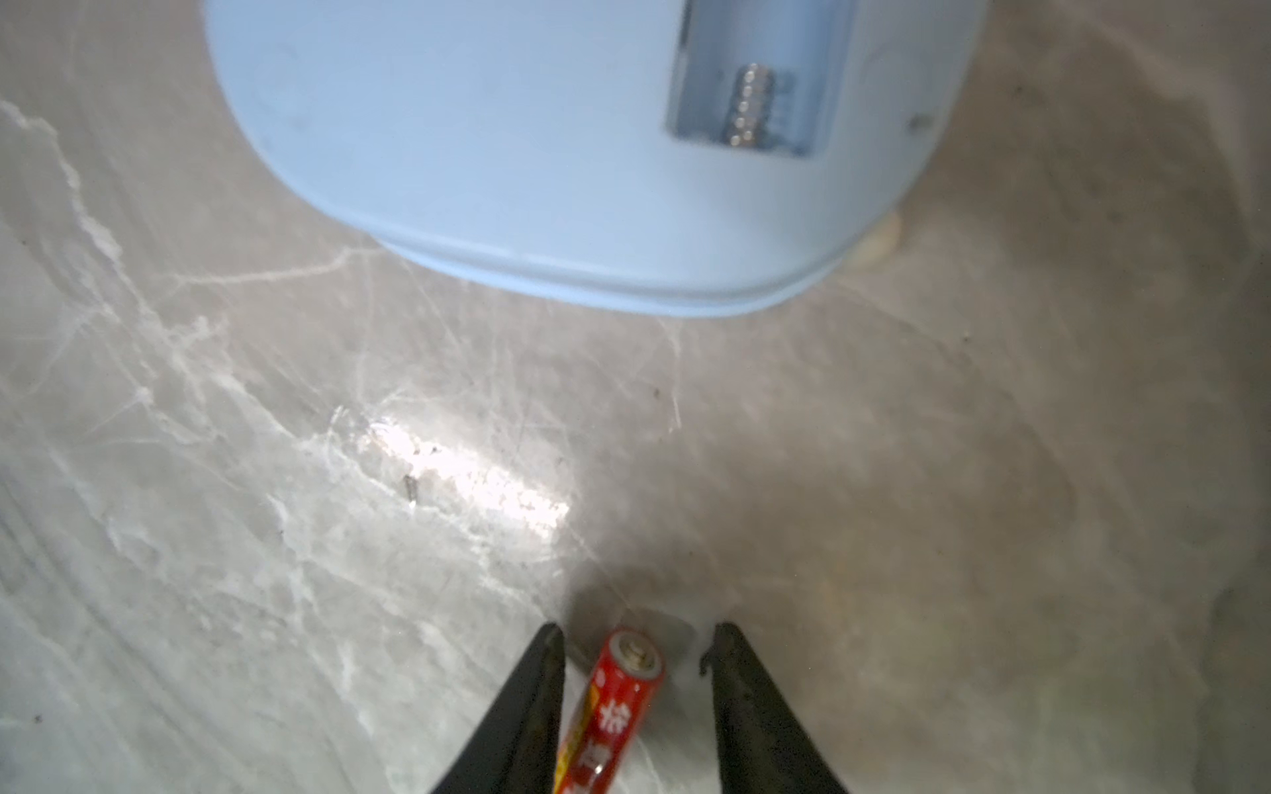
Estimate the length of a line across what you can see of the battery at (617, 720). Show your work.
Physical size ≈ 1.3 cm
Opposite edges: (580, 705), (638, 729)
Apparent size = √((638 - 580)² + (729 - 705)²) = 63 px
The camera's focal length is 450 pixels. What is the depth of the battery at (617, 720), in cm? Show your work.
Distance from the camera = focal length · physical size / apparent size = 450 · 1.3 / 63 = 9.3 cm
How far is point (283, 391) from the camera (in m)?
0.100
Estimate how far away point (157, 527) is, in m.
0.109
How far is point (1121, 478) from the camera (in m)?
0.085
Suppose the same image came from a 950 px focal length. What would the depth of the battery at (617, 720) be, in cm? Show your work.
Distance from the camera = focal length · physical size / apparent size = 950 · 1.3 / 63 = 19.6 cm
